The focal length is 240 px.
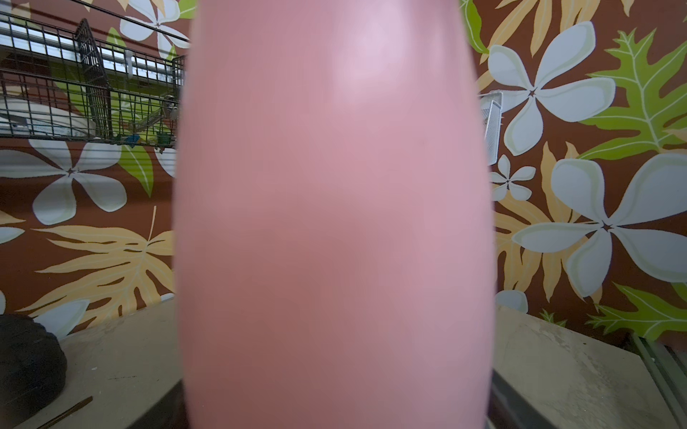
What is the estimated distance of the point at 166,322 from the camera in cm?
40.6

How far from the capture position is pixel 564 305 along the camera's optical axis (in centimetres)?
51.3

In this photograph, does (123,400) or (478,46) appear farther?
(478,46)

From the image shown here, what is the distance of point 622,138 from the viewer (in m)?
0.421

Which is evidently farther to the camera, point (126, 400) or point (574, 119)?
point (574, 119)

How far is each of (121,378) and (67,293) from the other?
18.9 centimetres

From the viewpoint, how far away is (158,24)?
405 mm

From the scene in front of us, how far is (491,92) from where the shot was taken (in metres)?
0.533

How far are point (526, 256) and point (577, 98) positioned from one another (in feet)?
1.009

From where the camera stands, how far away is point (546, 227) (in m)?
0.509

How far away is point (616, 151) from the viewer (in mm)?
428

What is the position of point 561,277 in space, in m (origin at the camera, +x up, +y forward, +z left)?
(-0.129, 0.508, -0.465)

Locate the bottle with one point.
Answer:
(334, 185)

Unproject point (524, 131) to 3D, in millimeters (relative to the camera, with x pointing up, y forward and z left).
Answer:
(161, 507, -386)

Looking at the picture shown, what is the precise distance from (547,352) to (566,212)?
0.853 feet

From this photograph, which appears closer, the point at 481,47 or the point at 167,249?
the point at 167,249

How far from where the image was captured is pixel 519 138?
0.514 m

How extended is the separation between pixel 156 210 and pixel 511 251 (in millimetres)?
758
